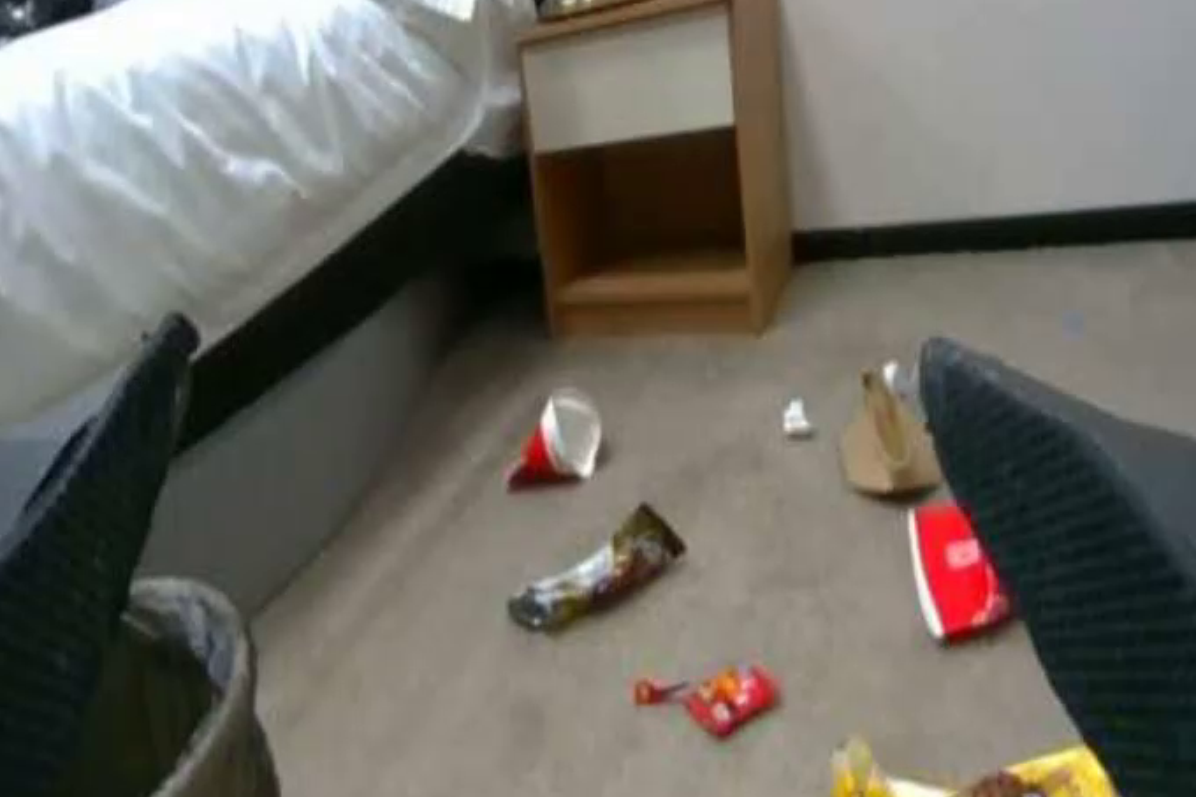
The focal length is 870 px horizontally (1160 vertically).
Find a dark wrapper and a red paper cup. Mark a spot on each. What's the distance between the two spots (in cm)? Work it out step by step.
Dark wrapper: at (642, 549), depth ≈ 94.6 cm
Red paper cup: at (560, 453), depth ≈ 115.8 cm
Difference across the image ≈ 10.0 cm
Depth difference = 115.8 − 94.6 = 21.2 cm
Distance = √(difference across the image² + depth difference²) = √(10.0² + 21.2²) = 23.4 cm
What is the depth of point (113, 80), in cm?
88.7
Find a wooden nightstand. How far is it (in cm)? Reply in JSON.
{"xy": [653, 95], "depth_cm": 137.7}
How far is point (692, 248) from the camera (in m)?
1.622
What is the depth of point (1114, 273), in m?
1.325
